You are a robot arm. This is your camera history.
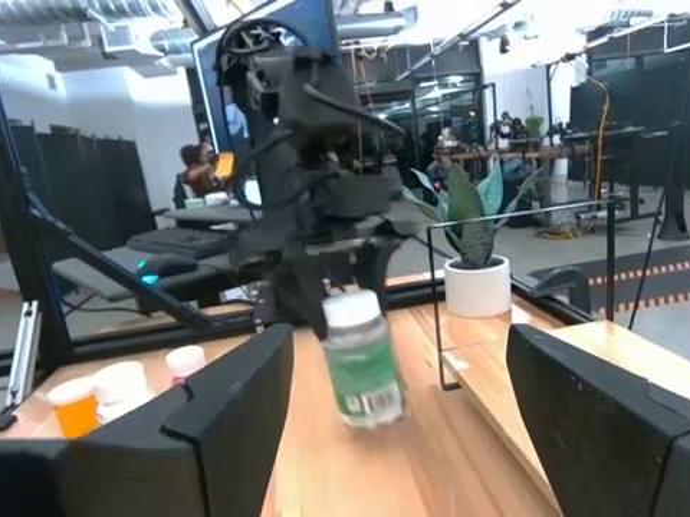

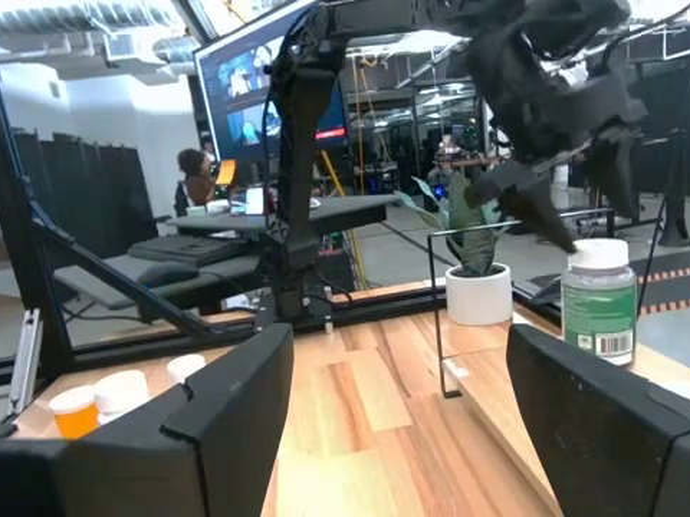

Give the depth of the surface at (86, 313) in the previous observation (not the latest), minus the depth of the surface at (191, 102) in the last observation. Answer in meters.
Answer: -3.97
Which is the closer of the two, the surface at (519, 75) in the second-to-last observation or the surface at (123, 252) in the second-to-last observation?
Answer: surface at (123, 252) in the second-to-last observation
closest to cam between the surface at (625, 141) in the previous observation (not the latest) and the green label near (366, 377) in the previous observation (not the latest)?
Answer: green label near (366, 377) in the previous observation (not the latest)
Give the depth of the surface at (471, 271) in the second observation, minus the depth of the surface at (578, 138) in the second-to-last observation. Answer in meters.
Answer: -3.46
